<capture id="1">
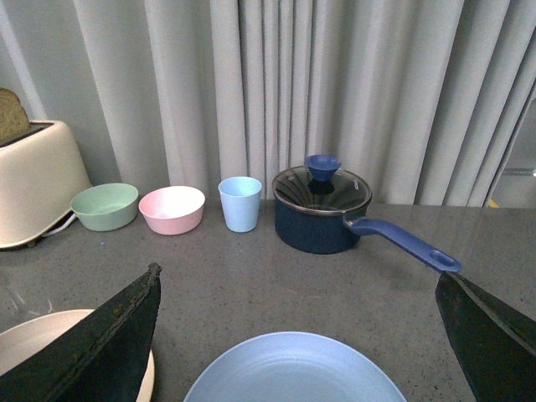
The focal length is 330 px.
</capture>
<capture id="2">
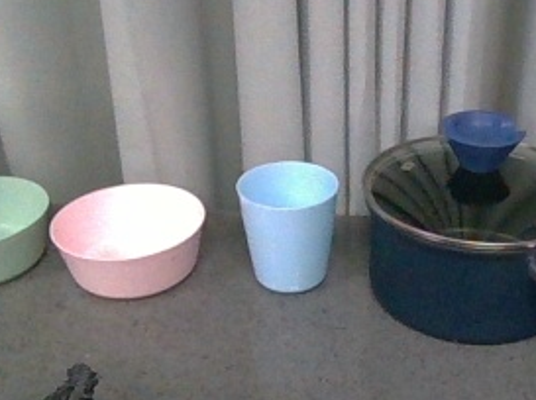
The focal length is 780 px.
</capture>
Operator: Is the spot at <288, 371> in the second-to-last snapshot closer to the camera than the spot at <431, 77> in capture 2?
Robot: Yes.
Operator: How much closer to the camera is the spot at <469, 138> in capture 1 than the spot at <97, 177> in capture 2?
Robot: 134 mm.
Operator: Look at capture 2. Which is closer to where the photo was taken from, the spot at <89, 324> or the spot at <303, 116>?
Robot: The spot at <89, 324>.
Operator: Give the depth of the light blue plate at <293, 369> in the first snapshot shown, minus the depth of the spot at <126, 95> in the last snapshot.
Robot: -309 mm.
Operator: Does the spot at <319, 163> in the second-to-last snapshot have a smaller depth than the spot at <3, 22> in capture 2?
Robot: Yes.
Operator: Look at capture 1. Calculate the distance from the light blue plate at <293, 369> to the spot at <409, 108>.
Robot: 494 mm.
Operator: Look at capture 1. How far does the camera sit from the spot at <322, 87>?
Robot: 589 mm.
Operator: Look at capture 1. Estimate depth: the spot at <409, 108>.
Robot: 612 mm.
